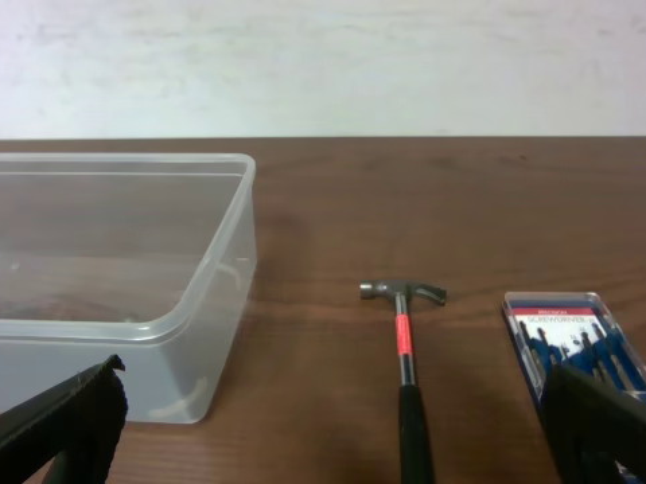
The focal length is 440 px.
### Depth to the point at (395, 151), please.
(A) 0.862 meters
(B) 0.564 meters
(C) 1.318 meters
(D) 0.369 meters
(B) 0.564 meters

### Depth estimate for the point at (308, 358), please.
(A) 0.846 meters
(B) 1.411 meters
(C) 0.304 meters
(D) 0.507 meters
(C) 0.304 meters

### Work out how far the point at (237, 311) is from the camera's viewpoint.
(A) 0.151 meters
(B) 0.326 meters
(B) 0.326 meters

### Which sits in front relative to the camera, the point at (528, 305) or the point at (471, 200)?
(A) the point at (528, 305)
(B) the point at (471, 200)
(A) the point at (528, 305)

